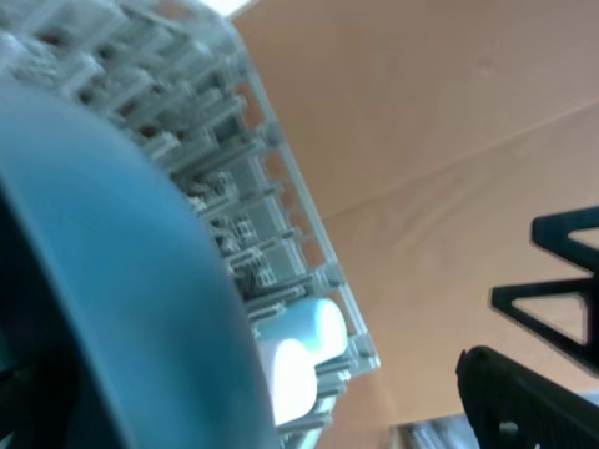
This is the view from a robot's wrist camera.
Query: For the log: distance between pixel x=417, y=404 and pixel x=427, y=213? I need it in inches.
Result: Just about 14 in.
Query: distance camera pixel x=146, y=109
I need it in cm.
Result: Estimated at 43 cm.
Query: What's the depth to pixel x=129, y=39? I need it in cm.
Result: I'd estimate 39 cm.
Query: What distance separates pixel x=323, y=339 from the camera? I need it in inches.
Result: Roughly 15 in.
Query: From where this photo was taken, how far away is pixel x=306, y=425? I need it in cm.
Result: I'd estimate 44 cm.
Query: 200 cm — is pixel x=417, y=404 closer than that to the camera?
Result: Yes
